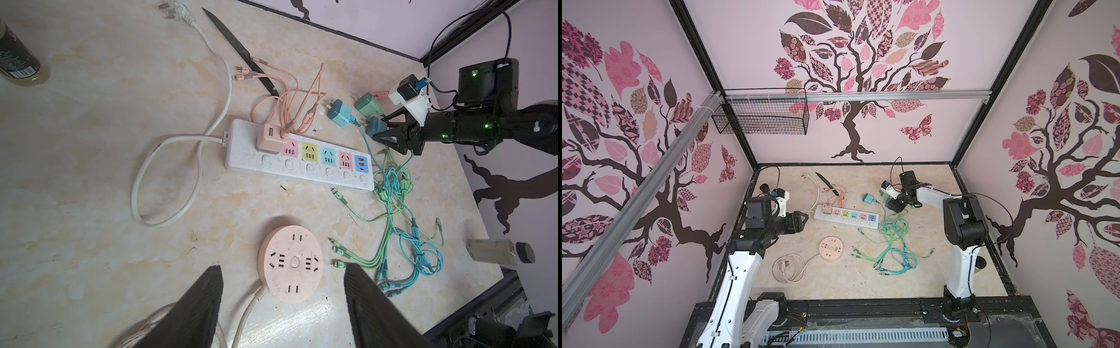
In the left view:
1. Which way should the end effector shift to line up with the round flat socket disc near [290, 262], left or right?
right
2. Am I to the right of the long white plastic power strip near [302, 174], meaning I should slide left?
no
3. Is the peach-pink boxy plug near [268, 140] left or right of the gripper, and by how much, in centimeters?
left 1.7 cm
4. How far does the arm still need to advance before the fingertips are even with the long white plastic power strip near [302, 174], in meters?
roughly 0.236 m
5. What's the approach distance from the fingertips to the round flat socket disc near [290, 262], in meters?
roughly 0.137 m
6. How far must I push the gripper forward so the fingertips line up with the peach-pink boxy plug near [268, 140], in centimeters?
roughly 20.6 cm
